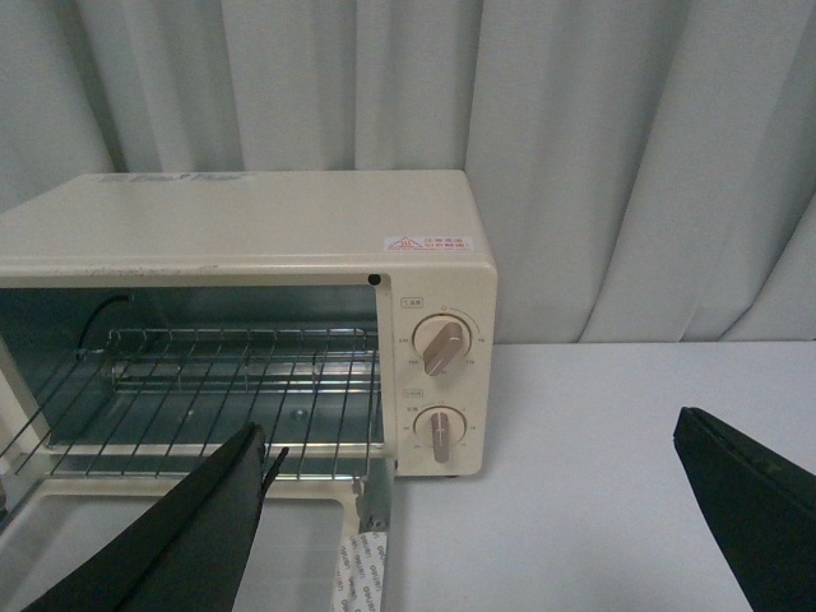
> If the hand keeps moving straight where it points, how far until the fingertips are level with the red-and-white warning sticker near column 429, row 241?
8.7 inches.
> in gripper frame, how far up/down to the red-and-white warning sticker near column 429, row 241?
Down 2.0 inches.
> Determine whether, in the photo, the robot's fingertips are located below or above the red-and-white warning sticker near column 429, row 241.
Below.
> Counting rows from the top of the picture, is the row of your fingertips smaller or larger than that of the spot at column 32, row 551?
Smaller.
